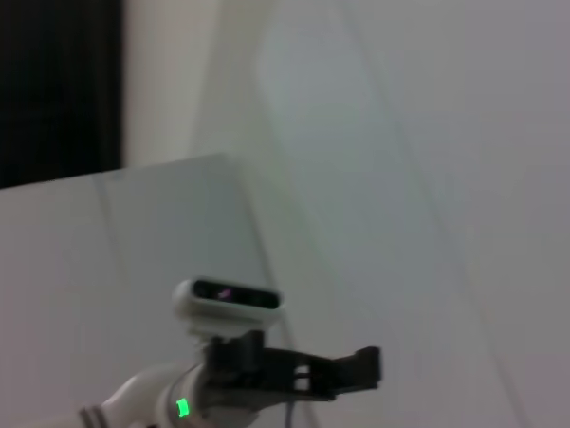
Check if the spot at column 23, row 310 is closer to camera than the spot at column 464, row 366. Yes or no?
No

What's the distance to the spot at column 220, row 113 from the camera position? Tell me briefly.
Maybe 5.0 feet.

Judging from the image, how far is the spot at column 118, row 207 from the spot at column 198, row 141? Answer in a sentence.
It comes to 1.2 feet.

I need to know: is the spot at column 85, row 309 nearer the camera than the spot at column 198, row 141 is? Yes or no?
Yes

The spot at column 23, row 310 from the spot at column 85, row 309, distance? Tell me briefly.
0.5 feet or so.

Compute the depth of the spot at column 38, row 196 in camera coordinates. Tell me briefly.
5.0 feet, roughly.

Tell me the distance from the viewpoint to the spot at column 118, row 207. Tell me briefly.
Around 5.1 feet.

Estimate the real-world distance between the spot at column 464, row 366 and the spot at column 220, row 113. Answer in a sentence.
The distance is about 3.3 feet.

